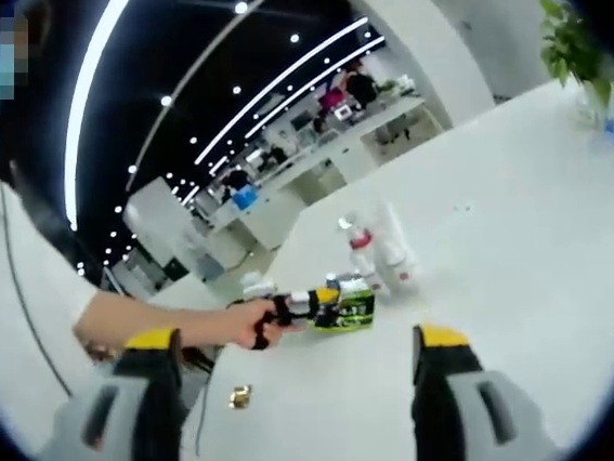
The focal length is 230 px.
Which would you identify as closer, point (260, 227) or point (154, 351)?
point (154, 351)

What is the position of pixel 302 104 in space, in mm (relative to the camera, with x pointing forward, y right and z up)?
(4978, -78, 3108)

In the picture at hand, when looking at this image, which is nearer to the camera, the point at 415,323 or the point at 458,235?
the point at 415,323

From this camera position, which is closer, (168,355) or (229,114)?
(168,355)

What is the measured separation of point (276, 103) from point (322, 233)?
5.036 metres

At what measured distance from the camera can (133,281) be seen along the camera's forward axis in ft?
12.459

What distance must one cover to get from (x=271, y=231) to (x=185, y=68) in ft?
8.605

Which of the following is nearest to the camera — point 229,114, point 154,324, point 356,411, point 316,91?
point 356,411

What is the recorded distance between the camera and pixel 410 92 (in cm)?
379.5

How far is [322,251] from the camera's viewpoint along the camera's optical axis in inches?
28.01

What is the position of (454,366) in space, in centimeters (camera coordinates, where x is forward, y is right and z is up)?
(6.4, 5.9, -5.4)

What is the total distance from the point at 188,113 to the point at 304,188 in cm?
253.8

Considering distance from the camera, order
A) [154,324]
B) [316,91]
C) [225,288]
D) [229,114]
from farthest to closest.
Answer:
[316,91] > [229,114] > [225,288] > [154,324]

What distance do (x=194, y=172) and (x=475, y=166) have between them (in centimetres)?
512.1

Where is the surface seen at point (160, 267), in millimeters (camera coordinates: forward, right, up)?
(4226, -3224, -837)

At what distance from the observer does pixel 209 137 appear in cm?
443.5

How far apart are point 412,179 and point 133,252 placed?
17.401 feet

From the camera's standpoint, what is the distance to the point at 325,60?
14.432 feet

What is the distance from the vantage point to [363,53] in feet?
14.203

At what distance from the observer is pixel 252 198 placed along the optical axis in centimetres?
313.9

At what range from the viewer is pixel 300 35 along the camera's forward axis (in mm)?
2953

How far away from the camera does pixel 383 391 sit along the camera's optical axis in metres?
0.244

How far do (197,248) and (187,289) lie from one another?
257.7 cm
